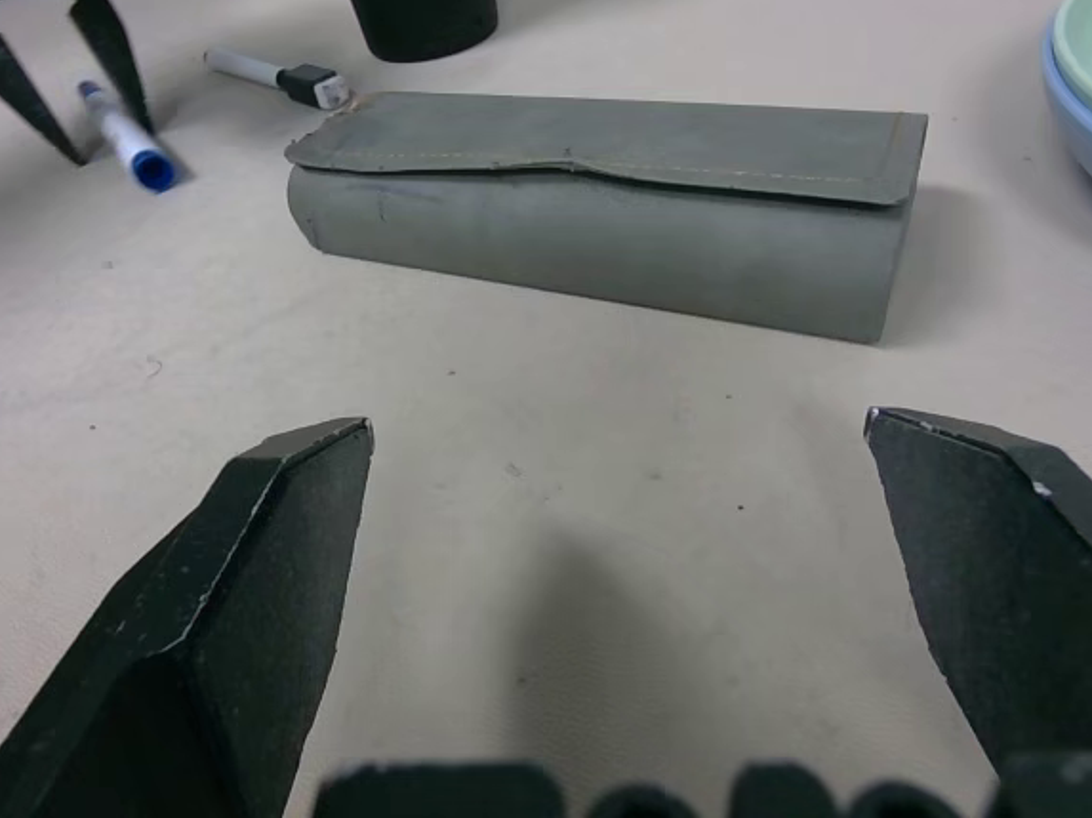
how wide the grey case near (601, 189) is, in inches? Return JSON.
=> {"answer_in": 1.9}
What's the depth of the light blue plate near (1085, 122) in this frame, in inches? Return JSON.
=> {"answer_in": 5.8}
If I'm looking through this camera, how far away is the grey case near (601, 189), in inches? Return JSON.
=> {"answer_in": 6.3}
